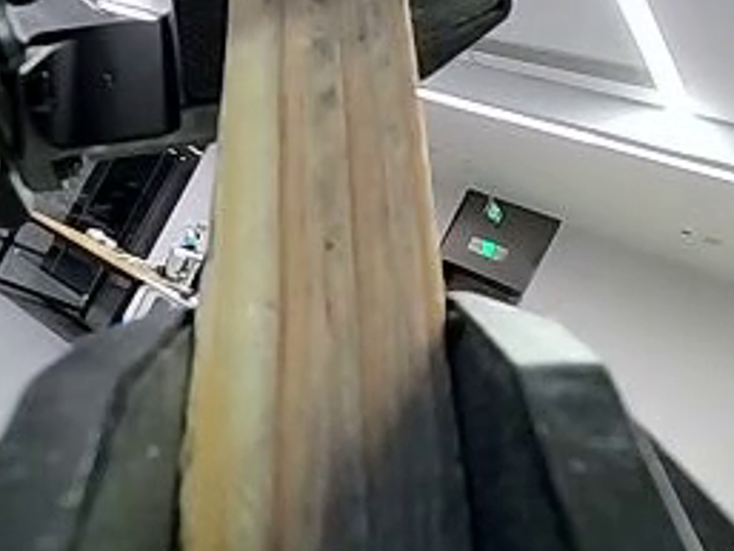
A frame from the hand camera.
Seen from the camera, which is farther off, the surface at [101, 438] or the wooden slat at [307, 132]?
It would be the wooden slat at [307, 132].

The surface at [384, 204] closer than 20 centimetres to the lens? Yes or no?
Yes

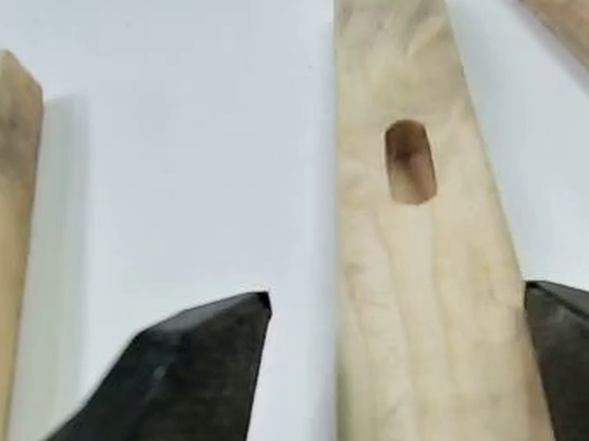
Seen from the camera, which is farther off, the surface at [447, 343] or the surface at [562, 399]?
It would be the surface at [447, 343].

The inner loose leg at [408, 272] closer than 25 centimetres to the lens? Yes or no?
Yes

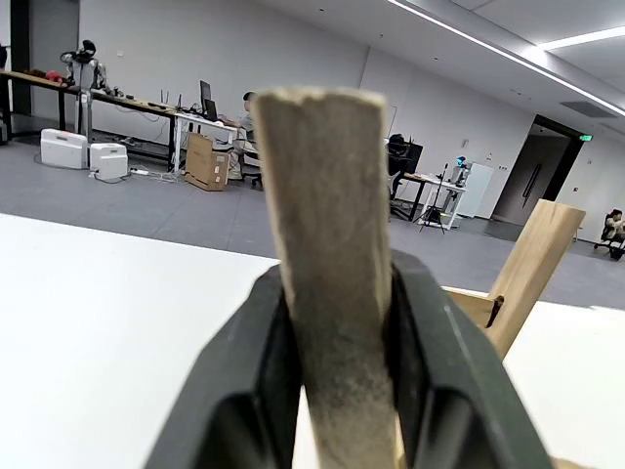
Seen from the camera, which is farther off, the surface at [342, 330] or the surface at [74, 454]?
It would be the surface at [74, 454].

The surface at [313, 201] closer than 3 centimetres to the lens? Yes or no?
No

